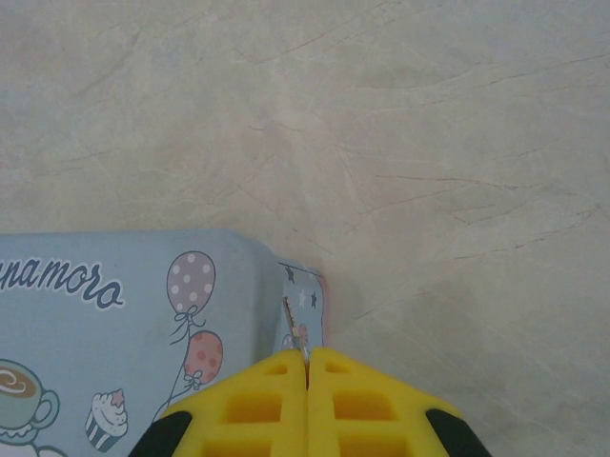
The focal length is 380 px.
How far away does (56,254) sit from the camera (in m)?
0.11

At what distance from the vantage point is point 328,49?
0.624 feet

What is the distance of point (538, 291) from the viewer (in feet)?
0.46

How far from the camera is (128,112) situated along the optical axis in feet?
0.75

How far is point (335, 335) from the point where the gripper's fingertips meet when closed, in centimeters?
6.9

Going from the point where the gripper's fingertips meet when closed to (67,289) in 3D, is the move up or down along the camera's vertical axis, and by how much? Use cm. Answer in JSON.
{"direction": "up", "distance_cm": 1.8}

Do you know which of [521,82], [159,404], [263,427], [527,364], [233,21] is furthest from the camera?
[233,21]

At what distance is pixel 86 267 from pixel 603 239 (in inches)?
6.90

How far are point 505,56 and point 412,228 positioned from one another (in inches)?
3.34

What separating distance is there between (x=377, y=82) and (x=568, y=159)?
0.09 meters

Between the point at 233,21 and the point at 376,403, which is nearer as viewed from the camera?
the point at 376,403

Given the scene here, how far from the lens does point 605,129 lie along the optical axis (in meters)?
0.14

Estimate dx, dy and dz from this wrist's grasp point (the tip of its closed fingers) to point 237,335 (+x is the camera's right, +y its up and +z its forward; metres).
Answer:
(-0.017, 0.009, 0.000)

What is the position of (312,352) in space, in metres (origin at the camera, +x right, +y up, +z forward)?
(0.003, -0.029, 0.087)

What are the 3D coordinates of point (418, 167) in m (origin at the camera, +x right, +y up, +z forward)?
(0.052, 0.027, 0.163)

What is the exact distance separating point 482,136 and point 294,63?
0.10m

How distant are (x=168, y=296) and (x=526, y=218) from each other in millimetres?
133

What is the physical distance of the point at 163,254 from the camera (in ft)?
0.34

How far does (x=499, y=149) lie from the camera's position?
0.15m

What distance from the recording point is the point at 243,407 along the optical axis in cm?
7.3

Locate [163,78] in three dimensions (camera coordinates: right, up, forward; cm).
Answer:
(-8.2, 9.1, 22.4)

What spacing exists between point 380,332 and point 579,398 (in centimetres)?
7.0

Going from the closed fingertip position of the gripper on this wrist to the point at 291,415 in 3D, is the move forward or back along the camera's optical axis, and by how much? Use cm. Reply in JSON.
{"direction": "back", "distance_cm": 3.0}

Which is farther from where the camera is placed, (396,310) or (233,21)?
(233,21)

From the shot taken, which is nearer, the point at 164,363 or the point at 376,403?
the point at 376,403

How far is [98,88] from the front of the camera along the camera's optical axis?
0.24 m

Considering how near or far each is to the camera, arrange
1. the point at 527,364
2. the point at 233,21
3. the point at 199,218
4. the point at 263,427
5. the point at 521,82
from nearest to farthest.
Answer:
1. the point at 263,427
2. the point at 527,364
3. the point at 521,82
4. the point at 199,218
5. the point at 233,21
